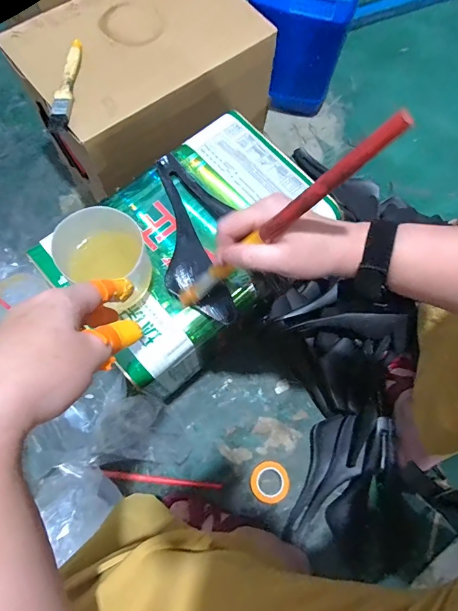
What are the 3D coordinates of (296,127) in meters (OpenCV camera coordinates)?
(0.149, -0.389, 0.812)

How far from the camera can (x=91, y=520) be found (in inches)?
20.24

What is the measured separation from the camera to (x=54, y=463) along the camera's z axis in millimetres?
569

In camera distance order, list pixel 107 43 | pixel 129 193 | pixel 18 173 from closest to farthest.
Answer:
pixel 129 193 < pixel 107 43 < pixel 18 173

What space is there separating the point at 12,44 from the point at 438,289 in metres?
0.650

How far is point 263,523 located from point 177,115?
0.646m

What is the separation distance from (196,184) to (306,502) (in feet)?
1.686

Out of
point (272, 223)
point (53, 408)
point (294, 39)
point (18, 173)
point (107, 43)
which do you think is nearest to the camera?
point (53, 408)

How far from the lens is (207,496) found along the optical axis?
1.924ft

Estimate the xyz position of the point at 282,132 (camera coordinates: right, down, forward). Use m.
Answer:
(0.114, -0.371, 0.795)

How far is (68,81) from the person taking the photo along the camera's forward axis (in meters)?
0.510

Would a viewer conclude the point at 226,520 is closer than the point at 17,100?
Yes

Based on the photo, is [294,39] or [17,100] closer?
[294,39]

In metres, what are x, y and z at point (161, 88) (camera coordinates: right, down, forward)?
(-0.098, -0.313, 0.533)

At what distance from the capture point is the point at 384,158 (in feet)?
2.717

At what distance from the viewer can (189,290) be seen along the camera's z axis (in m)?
0.410

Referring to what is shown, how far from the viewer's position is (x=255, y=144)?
1.664ft

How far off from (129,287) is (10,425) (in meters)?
0.150

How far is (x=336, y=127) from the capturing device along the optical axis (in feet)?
2.679

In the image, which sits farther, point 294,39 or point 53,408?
point 294,39

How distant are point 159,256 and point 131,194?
0.095m

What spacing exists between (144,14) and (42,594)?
695 mm

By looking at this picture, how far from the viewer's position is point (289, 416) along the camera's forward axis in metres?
0.628
